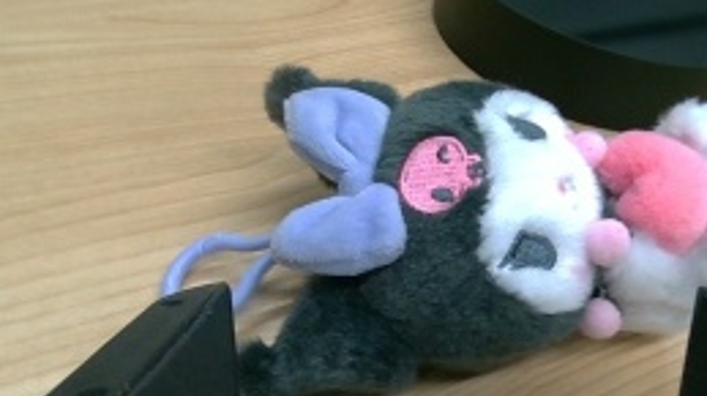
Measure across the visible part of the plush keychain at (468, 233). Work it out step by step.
Physical size ≈ 6.6 cm
Opposite edges: (436, 87), (497, 364)
Size in the image = √((497 - 436)² + (364 - 87)²) = 284 px
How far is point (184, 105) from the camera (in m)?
0.203
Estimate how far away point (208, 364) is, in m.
0.083
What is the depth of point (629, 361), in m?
0.162
